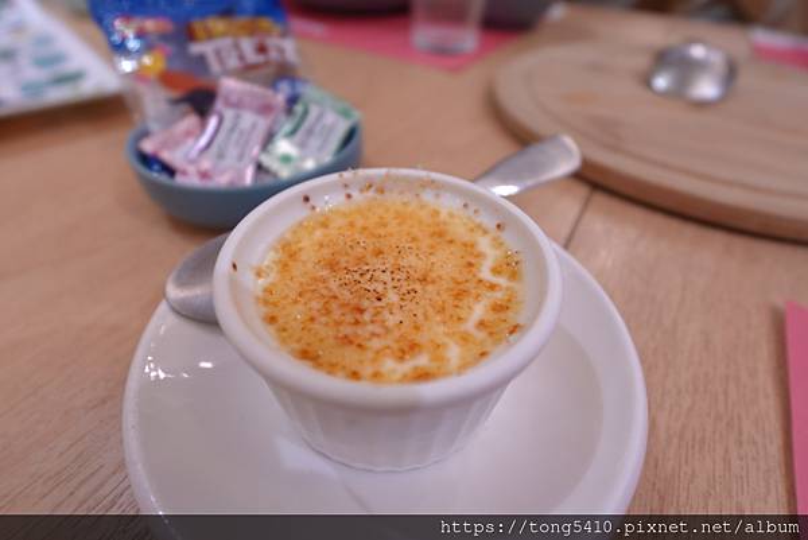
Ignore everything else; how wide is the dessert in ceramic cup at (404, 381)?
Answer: 9.0 cm.
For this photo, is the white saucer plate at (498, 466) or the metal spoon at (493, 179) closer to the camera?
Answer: The white saucer plate.
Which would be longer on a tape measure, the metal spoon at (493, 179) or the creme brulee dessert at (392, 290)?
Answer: The metal spoon.
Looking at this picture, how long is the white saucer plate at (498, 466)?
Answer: 13.6 cm.
